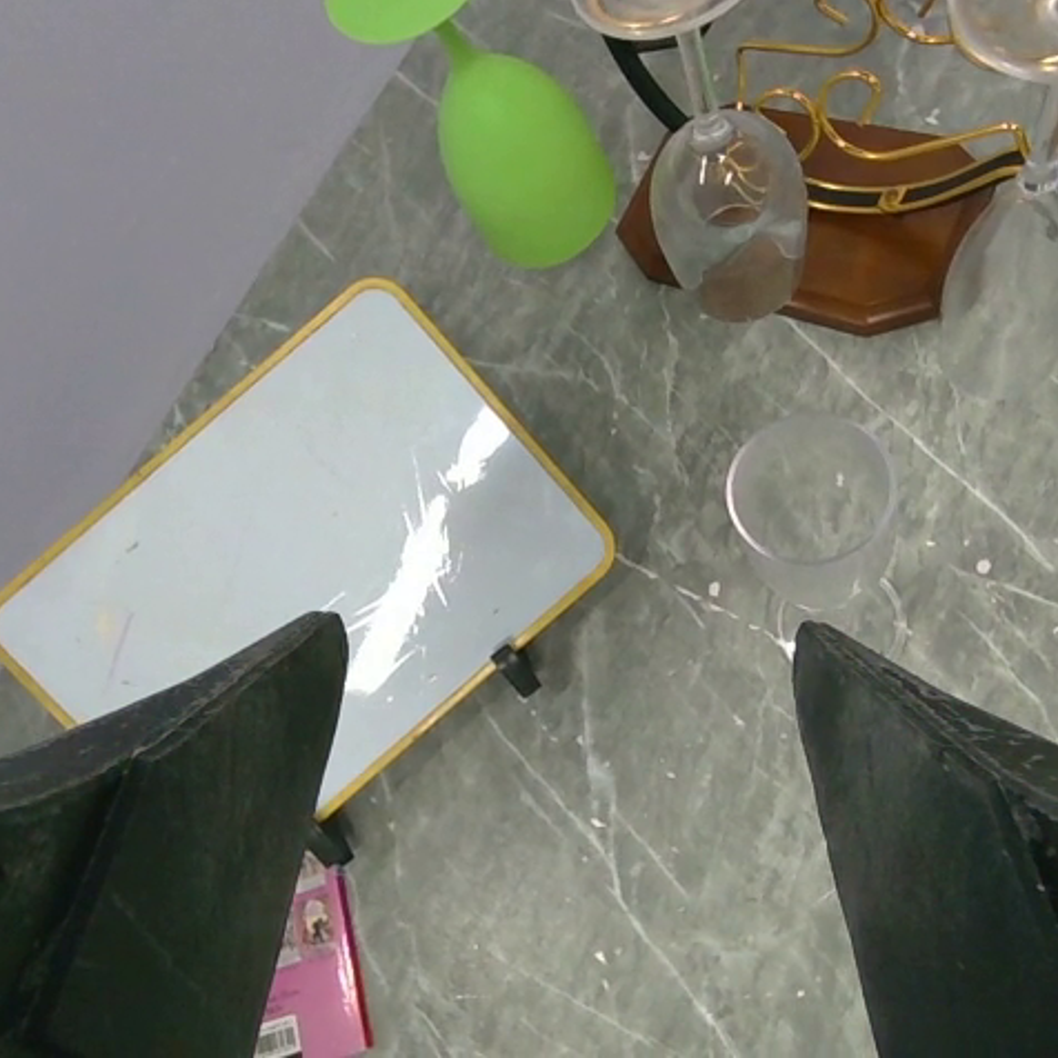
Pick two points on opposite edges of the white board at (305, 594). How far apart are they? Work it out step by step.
True span ≈ 21.2 cm
Edge pixels: (173, 442), (426, 732)
Span in the image = √((426 - 173)² + (732 - 442)²) = 385 px
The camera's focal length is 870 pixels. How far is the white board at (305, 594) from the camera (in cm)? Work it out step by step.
Depth = focal length · true span / span in the image = 870 · 21.2 / 385 = 47.9 cm
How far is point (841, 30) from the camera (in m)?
0.586
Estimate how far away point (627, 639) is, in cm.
50.2
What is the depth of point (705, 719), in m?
0.474
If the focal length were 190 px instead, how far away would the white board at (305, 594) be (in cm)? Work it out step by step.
Depth = focal length · true span / span in the image = 190 · 21.2 / 385 = 10.5 cm
